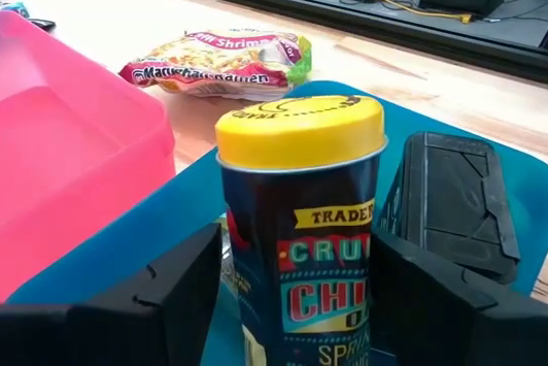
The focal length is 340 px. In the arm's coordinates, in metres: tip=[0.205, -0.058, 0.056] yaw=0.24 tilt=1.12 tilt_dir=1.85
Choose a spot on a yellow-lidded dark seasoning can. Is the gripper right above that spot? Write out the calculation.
Yellow-lidded dark seasoning can: at (300, 144)
Spot straight below the gripper: (295, 239)
Error right in the image ≈ 0.001 m
Error up in the image ≈ -0.008 m, after correcting for the viewing angle (in raw pixels, the point is above the landing spot)
Image right, in the arm's axes = (cos(yaw), sin(yaw)) = (cos(0.24), sin(0.24)) = (0.971, 0.238)
Image up, in the arm's axes = (-sin(yaw), cos(yaw)) = (-0.238, 0.971)
Move = error right * image right + error up * image up = 0.001 * (0.971, 0.238) + (-0.008) * (-0.238, 0.971) = (0.003, -0.008) m
Goal = tip + move = (0.205, -0.058) + (0.003, -0.008) = (0.208, -0.066) m
Length of the move = sqrt(0.003^2 + (-0.008)^2) = 0.009 m
Lined up (within 0.02 m)? 0.009 < 0.02, so yes
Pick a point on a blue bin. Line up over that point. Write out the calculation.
Blue bin: at (185, 205)
Spot straight below the gripper: (295, 239)
Error right in the image ≈ -0.049 m
Error up in the image ≈ 0.038 m
Image right, in the arm's axes = (cos(yaw), sin(yaw)) = (cos(0.24), sin(0.24)) = (0.971, 0.238)
Image up, in the arm's axes = (-sin(yaw), cos(yaw)) = (-0.238, 0.971)
Move = error right * image right + error up * image up = -0.049 * (0.971, 0.238) + 0.038 * (-0.238, 0.971) = (-0.057, 0.025) m
Goal = tip + move = (0.205, -0.058) + (-0.057, 0.025) = (0.148, -0.033) m
Length of the move = sqrt((-0.057)^2 + 0.025^2) = 0.062 m
Lined up to begin with (within 0.02 m)? 0.062 >= 0.02, so no
